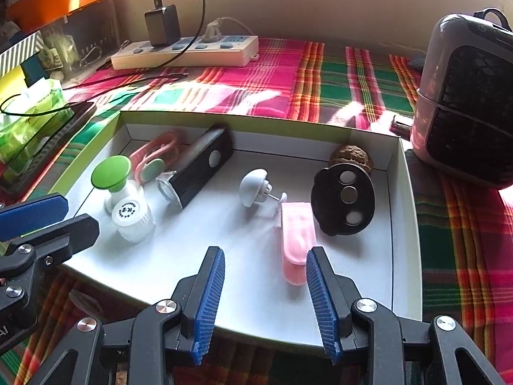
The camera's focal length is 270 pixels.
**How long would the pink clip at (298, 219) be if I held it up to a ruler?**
1.9in

